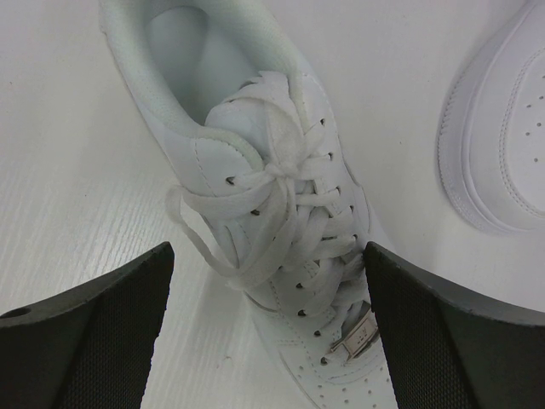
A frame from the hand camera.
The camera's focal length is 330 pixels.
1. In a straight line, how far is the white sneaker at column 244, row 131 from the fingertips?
5.9 cm
